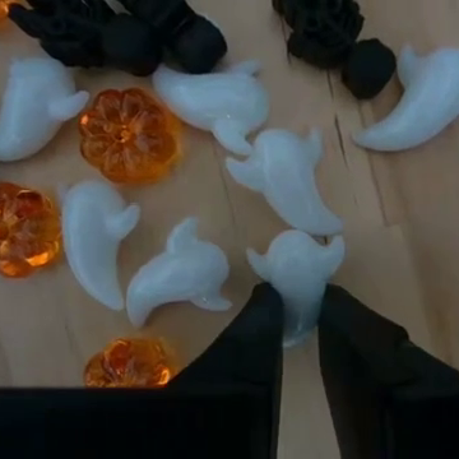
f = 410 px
Can you tell how far the orange trinket seen at x=134, y=364 is from the camera?
approximately 10.6 centimetres
What's the distance from my viewpoint to the orange faceted pumpkin seen at x=129, y=125?
approximately 9.9 centimetres
Set the gripper width for the orange faceted pumpkin seen at x=129, y=125: how wide is it?
approximately 2.3 centimetres
